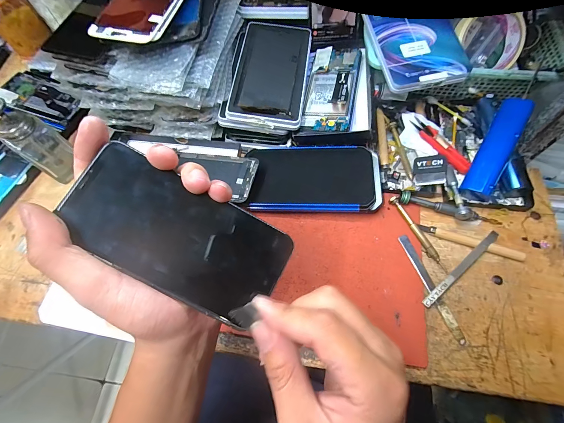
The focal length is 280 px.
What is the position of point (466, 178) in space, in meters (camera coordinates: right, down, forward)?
(0.231, -0.042, 0.350)

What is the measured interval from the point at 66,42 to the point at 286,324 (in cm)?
41.4

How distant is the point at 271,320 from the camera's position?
16.2 cm

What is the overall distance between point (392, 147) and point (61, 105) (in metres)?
0.528

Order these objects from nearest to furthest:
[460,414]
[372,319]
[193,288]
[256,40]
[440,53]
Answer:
[193,288]
[372,319]
[440,53]
[256,40]
[460,414]

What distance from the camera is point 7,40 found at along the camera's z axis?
491mm

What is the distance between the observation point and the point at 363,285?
327 millimetres

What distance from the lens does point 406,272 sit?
331 millimetres

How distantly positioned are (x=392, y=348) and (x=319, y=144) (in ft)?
0.979

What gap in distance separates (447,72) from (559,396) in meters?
0.368

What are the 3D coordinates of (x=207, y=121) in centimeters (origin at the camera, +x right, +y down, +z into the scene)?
(-10.1, -12.2, 38.1)

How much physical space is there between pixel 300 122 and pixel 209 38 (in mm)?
151

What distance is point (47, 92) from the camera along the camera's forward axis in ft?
1.524

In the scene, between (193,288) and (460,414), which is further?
(460,414)

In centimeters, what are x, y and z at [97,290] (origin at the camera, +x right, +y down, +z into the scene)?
(-10.3, 4.4, 15.6)

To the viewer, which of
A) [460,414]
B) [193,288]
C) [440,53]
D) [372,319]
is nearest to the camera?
[193,288]

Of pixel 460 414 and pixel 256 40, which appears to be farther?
pixel 460 414

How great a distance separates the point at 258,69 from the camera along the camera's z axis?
395 millimetres

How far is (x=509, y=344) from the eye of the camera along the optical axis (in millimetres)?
297

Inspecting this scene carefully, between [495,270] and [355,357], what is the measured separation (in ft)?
0.924

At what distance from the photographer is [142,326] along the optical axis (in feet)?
0.528

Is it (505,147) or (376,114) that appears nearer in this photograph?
(505,147)

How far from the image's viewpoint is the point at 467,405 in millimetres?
692
